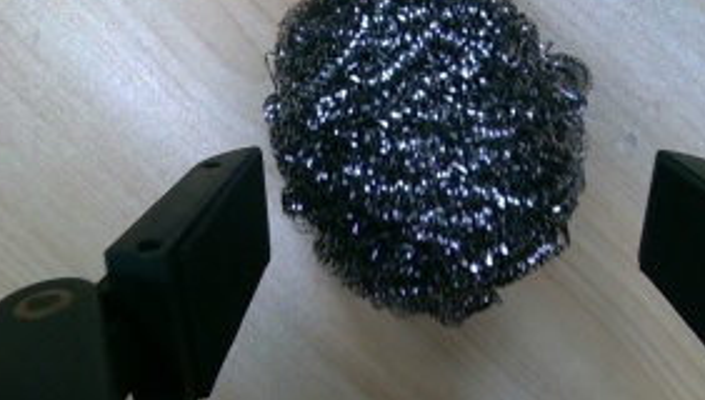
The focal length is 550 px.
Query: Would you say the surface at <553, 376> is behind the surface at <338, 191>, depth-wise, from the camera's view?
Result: yes
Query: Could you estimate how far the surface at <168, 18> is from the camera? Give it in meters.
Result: I'd say 0.128 m.
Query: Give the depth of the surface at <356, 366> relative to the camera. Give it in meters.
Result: That's 0.138 m.
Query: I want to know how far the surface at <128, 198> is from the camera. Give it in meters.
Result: The camera is 0.137 m from the surface at <128, 198>.
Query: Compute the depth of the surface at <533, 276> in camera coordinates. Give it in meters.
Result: I'd estimate 0.130 m.
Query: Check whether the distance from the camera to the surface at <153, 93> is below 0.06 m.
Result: no
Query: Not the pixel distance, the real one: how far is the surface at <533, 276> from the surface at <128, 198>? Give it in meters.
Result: Somewhere around 0.099 m.
